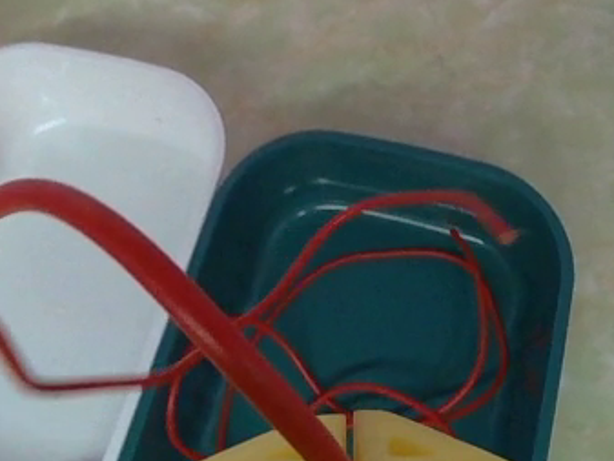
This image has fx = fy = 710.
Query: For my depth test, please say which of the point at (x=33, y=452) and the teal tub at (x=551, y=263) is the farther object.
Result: the point at (x=33, y=452)
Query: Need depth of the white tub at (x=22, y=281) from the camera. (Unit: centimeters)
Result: 39.9cm
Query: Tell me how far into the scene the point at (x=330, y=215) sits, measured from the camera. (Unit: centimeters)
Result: 38.5cm
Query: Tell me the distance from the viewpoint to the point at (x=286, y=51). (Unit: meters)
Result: 0.427m
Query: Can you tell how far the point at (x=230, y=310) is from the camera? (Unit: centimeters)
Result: 36.6cm
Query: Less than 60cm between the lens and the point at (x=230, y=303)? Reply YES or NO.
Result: YES
